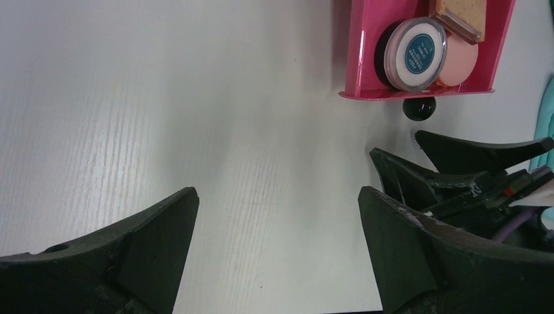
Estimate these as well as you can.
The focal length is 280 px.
Would you say point (507, 255) or point (201, 149) is farther from the camera? Reply in plain English.

Between point (507, 255) and point (201, 149), the more distant from the lens is point (201, 149).

Could you figure out which of point (425, 166) and point (408, 36) is farther away? Reply in plain English.

Comparing point (408, 36) and point (425, 166), the more distant object is point (425, 166).

Point (99, 72) is how far from the camera? Reply in plain English.

The depth at point (99, 72) is 8.8 inches.

How far into the scene is point (264, 26), counting from the camera? Reply in plain English.

From where the picture was taken, point (264, 26) is about 10.5 inches away.

the depth at point (363, 127)? Reply in plain English.

From the lens, point (363, 127) is about 12.5 inches away.

Distance, point (408, 36) to point (99, 72)? Reply in plain English.

distance from point (408, 36) to point (99, 72) is roughly 10.1 inches

